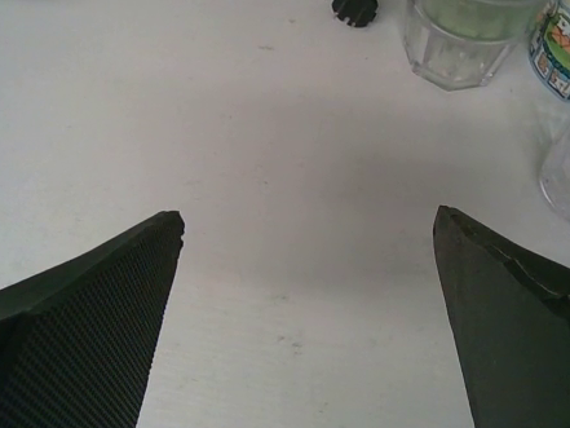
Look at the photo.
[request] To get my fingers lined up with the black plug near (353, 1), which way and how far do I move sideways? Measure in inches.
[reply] 1.4 inches to the right.
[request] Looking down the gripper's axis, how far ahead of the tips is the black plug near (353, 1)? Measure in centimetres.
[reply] Around 20.7 centimetres.
